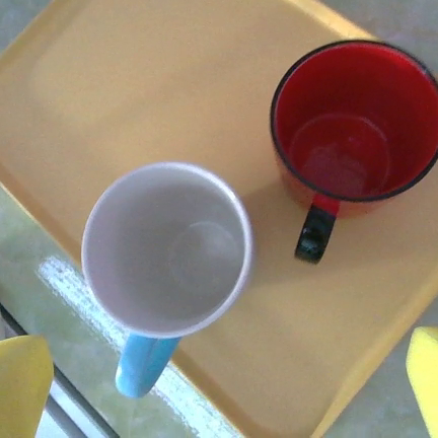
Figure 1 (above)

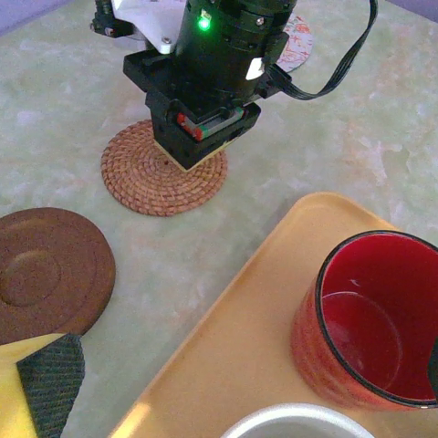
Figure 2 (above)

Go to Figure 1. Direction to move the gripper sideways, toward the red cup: right.
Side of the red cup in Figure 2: right.
